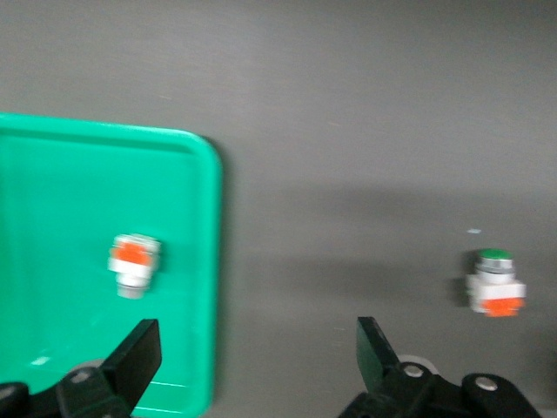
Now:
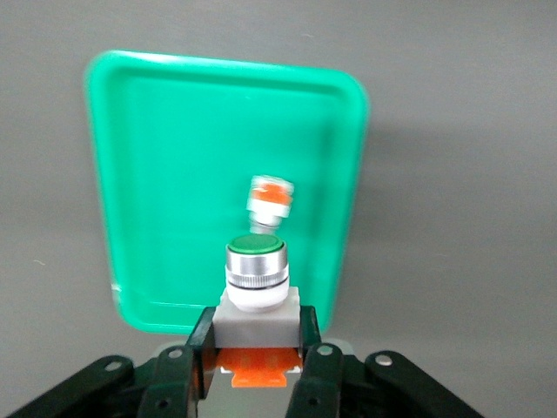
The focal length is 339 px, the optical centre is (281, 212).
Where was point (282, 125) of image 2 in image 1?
[147, 183]
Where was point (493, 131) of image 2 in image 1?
[369, 192]
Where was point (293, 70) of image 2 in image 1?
[142, 129]
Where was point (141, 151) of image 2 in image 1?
[13, 206]
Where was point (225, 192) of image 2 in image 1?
[97, 248]
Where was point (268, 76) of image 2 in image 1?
[119, 135]
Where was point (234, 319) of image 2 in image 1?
moved
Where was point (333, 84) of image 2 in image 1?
[181, 143]
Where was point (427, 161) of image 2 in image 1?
[302, 222]
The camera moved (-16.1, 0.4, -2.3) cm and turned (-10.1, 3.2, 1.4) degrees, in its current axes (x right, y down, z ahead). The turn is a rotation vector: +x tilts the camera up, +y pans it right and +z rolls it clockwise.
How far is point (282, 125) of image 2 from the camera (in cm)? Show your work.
Same point in image 1: (147, 183)
Lens distortion: small
Without the rotation = (147, 183) rotated by (10.1, -3.2, -1.4) degrees = (118, 123)
Shift in x = 118 - 282 = -164 px
Pixels from centre = 118 - 281 = -163 px
Depth = (focal length * move right - pixels from centre * move ahead) / shift = (339 * (-16.1) - (-163) * (-2.3)) / (-164) = (-5457.9 - 374.9) / (-164) = -5832.8 / (-164) = 35.6 cm
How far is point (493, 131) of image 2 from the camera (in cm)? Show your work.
Same point in image 1: (369, 192)
Lens distortion: small
Without the rotation = (369, 192) rotated by (10.1, -3.2, -1.4) degrees = (350, 129)
Shift in x = 350 - 493 = -143 px
Pixels from centre = 350 - 281 = 69 px
Depth = (focal length * move right - pixels from centre * move ahead) / shift = (339 * (-16.1) - 69 * (-2.3)) / (-143) = (-5457.9 - (-158.7)) / (-143) = -5299.2 / (-143) = 37.1 cm
